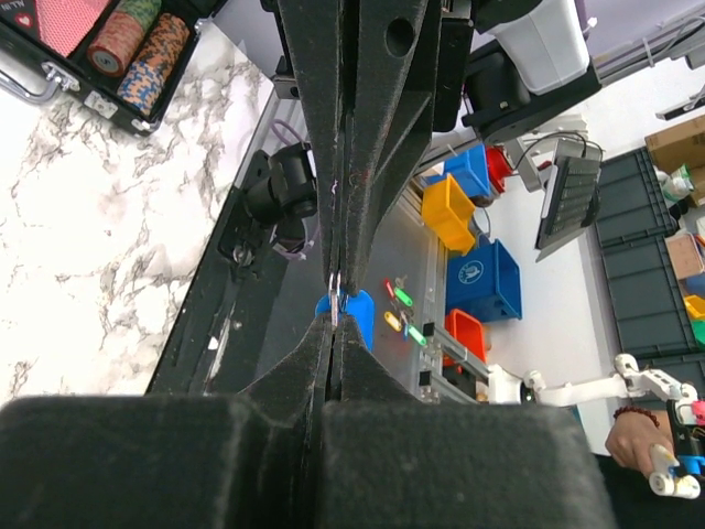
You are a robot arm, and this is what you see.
Is pixel (x=98, y=220) farther from the camera than pixel (x=593, y=369)? -> nope
What's the camera depth reading for pixel (x=435, y=217), in cm? -> 106
Of pixel (x=510, y=369) and pixel (x=320, y=63), which lies nearer to the camera? -> pixel (x=320, y=63)
Given pixel (x=459, y=346) and pixel (x=179, y=346), return the one farther from the camera. -> pixel (x=459, y=346)
How long would a straight line from pixel (x=320, y=63) to pixel (x=459, y=346) be, in cm? -> 94
Pixel (x=98, y=220) and pixel (x=510, y=369): distance, in cm? -> 231
What's the 3D distance pixel (x=593, y=369) to pixel (x=179, y=346), in cm? -> 215
